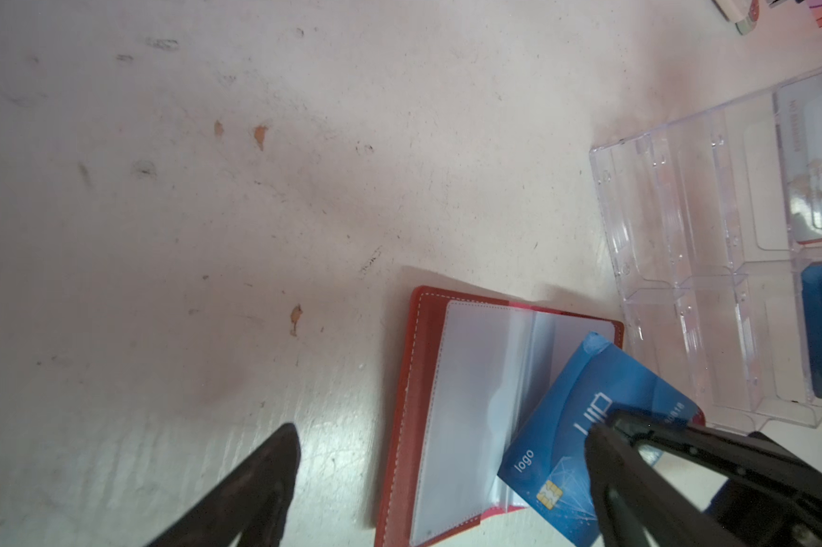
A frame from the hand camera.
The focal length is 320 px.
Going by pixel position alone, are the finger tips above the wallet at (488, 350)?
no
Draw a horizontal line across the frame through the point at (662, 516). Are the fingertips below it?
no
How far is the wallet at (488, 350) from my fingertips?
approx. 6.8 cm
